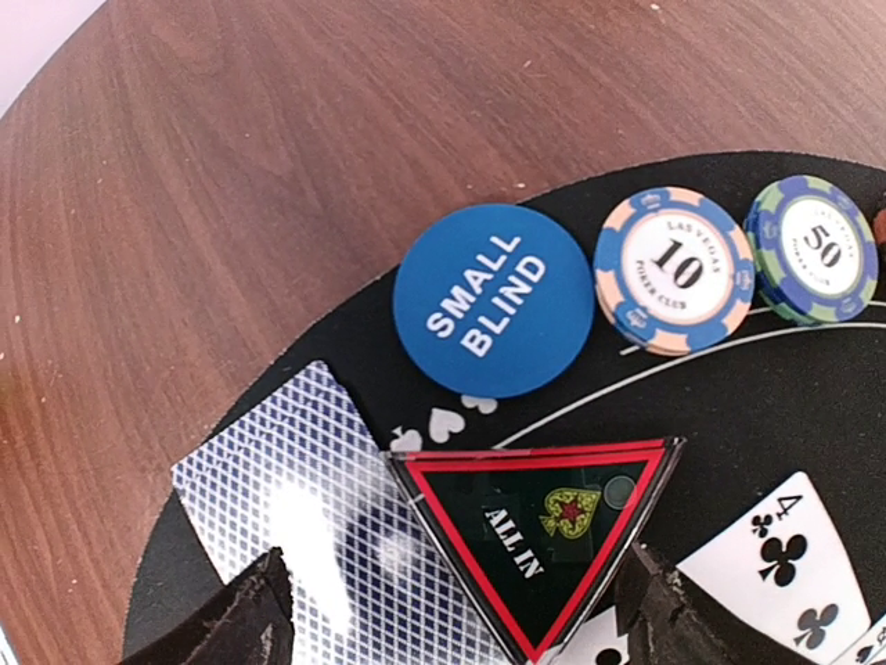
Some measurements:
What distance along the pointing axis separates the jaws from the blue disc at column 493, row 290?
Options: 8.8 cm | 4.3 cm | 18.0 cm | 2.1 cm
4.3 cm
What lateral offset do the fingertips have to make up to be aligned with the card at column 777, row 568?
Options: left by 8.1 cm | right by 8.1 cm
right by 8.1 cm
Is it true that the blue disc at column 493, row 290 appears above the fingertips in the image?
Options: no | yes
yes
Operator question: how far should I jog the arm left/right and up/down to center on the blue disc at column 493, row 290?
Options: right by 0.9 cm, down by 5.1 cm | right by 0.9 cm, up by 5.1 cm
right by 0.9 cm, up by 5.1 cm
